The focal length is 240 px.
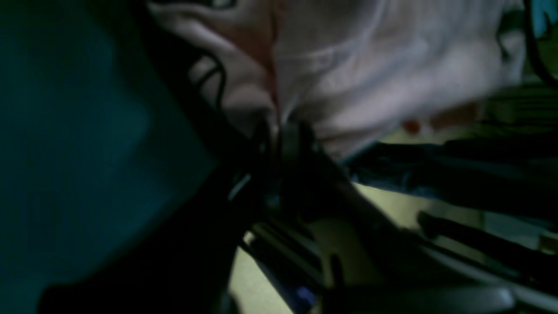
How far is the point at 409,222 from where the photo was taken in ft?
5.51

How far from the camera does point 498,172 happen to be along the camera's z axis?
0.69m

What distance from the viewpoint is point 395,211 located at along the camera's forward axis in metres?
1.57

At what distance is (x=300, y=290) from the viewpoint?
25.1 cm

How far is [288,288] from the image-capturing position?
0.26m

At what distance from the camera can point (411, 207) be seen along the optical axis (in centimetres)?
166.3

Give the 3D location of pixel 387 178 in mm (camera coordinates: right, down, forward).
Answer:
(437, 78, 997)

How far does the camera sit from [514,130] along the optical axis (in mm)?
716

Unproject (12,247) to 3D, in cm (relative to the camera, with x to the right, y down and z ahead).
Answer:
(-9.5, 3.1, 8.0)

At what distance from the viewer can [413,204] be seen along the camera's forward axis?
1.66 meters

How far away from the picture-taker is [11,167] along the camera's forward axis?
7.8 cm
